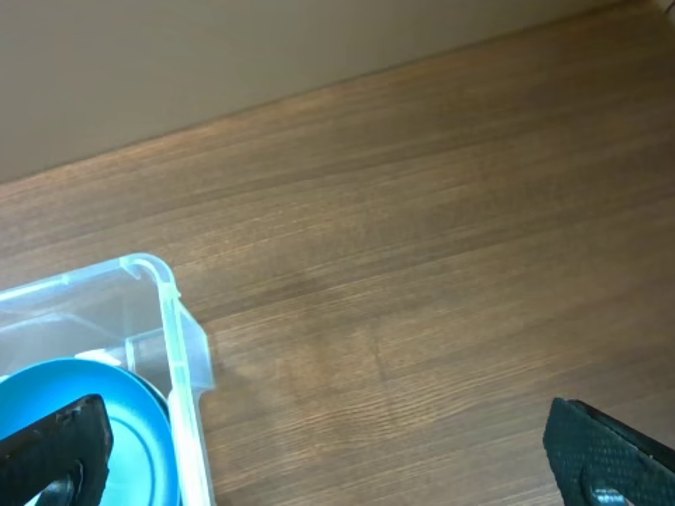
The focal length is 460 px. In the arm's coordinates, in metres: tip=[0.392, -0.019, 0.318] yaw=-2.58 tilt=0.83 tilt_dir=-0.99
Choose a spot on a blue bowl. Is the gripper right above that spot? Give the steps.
Blue bowl: pixel (44, 387)
Going straight down, the gripper lands at: (346, 436)
Gap right in the picture: about -0.248 m
Gap up in the picture: about 0.034 m
Picture right, in the arm's axes = (cos(yaw), sin(yaw)) = (cos(-2.58), sin(-2.58)) = (-0.846, -0.533)
Picture up, in the arm's axes = (-sin(yaw), cos(yaw)) = (0.533, -0.846)
Move = gap right * picture right + gap up * picture up = -0.248 * (-0.846, -0.533) + 0.034 * (0.533, -0.846) = (0.228, 0.103) m
Goal = tip + move = (0.392, -0.019) + (0.228, 0.103) = (0.620, 0.084) m
Length of the move = sqrt(0.228^2 + 0.103^2) = 0.250 m
Lined up (within 0.02 m)? 0.250 >= 0.02, so no
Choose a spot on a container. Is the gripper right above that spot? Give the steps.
Container: pixel (104, 314)
Going straight down, the gripper lands at: (346, 436)
Gap right in the picture: about -0.197 m
Gap up in the picture: about 0.091 m
Picture right, in the arm's axes = (cos(yaw), sin(yaw)) = (cos(-2.58), sin(-2.58)) = (-0.846, -0.533)
Picture up, in the arm's axes = (-sin(yaw), cos(yaw)) = (0.533, -0.846)
Move = gap right * picture right + gap up * picture up = -0.197 * (-0.846, -0.533) + 0.091 * (0.533, -0.846) = (0.215, 0.028) m
Goal = tip + move = (0.392, -0.019) + (0.215, 0.028) = (0.607, 0.009) m
Length of the move = sqrt(0.215^2 + 0.028^2) = 0.217 m
Lined up (within 0.02 m)? 0.217 >= 0.02, so no
